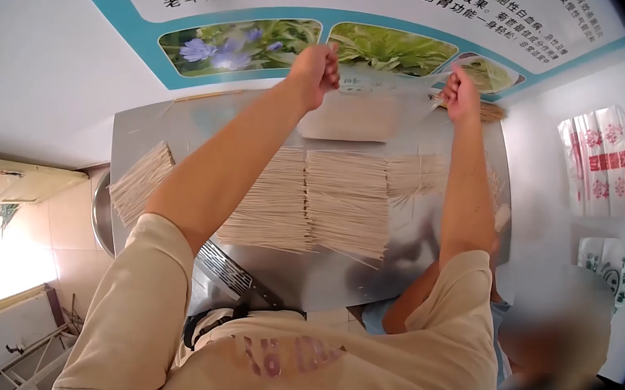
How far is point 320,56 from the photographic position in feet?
1.058

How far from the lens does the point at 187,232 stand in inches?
9.12

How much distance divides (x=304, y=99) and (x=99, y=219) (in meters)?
1.511

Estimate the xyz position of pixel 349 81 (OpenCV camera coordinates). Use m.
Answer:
(0.096, -0.279, 0.562)

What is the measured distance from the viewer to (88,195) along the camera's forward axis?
114.2 centimetres

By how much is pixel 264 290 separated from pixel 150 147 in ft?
1.878

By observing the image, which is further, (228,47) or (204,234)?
(228,47)

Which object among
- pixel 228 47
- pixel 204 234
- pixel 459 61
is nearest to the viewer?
pixel 204 234

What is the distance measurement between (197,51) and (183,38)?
2.39 inches

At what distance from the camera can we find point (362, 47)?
507mm

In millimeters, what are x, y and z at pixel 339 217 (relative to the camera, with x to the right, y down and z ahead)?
(79, 65, 716)

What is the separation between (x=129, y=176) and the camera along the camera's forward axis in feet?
1.994

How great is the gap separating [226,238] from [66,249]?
98.5 centimetres

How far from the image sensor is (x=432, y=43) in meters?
0.466

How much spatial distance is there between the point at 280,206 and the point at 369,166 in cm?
29.4

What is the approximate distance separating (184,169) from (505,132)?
122.3cm

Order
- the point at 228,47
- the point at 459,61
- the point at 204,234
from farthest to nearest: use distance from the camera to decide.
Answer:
the point at 459,61, the point at 228,47, the point at 204,234

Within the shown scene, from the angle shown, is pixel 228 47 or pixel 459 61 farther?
pixel 459 61

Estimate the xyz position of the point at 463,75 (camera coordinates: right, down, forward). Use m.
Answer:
(0.309, -0.239, 0.387)

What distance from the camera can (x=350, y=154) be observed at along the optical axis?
0.755m

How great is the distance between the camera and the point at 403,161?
2.520 feet

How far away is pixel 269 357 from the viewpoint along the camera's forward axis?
0.278 meters
